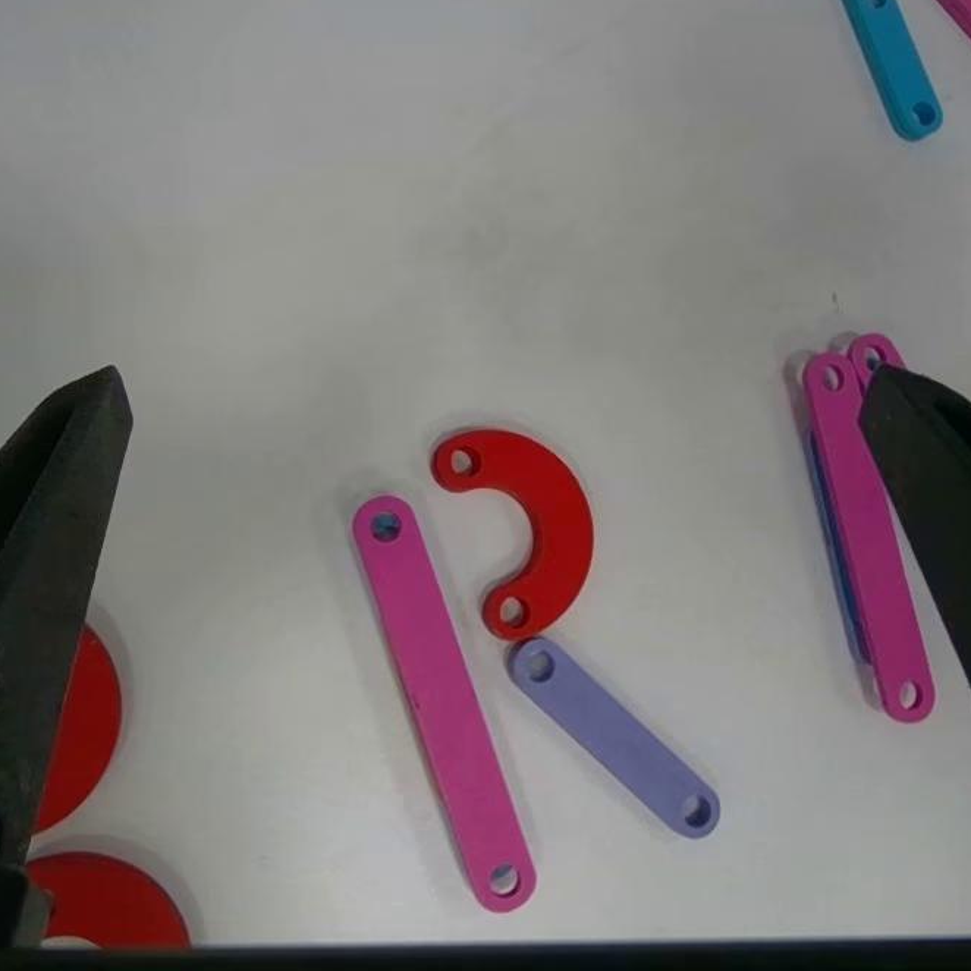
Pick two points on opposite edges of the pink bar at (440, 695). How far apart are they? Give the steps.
True span ≈ 13.2 cm
Endpoints: (375, 497), (511, 910)
Span in pixels = sqrt((511 - 375)^2 + (910 - 497)^2) = 435 px
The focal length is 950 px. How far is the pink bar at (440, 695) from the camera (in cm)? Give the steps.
Depth = focal length * true span / span in pixels = 950 * 13.2 / 435 = 28.8 cm
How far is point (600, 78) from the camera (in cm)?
34.6
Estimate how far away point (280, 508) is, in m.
0.297
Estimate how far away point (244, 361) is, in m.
0.302
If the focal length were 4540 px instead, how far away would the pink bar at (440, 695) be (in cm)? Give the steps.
Depth = focal length * true span / span in pixels = 4540 * 13.2 / 435 = 137.8 cm
